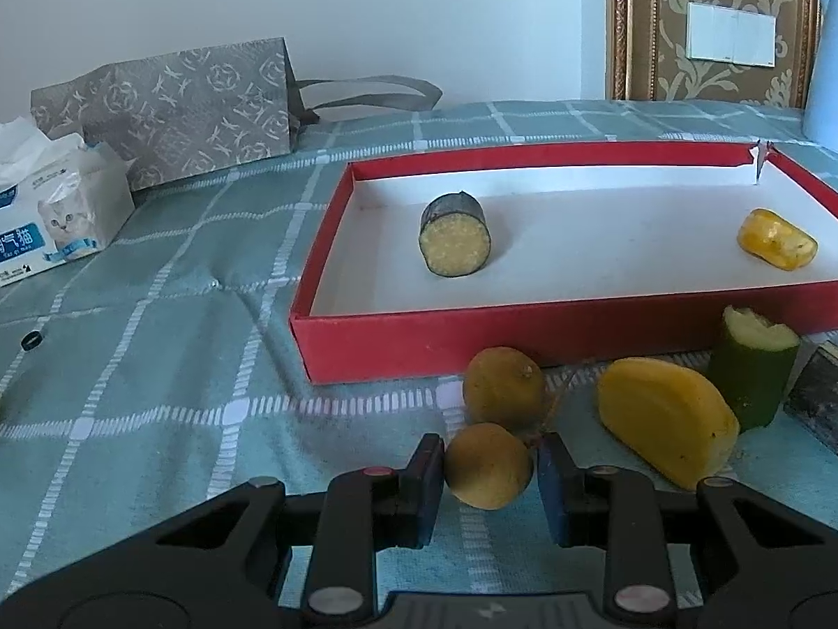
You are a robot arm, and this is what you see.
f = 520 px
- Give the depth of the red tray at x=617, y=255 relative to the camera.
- 28.6 cm
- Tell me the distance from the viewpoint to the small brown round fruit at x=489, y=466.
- 13.9 cm
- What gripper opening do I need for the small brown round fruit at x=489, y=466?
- 2.5 cm
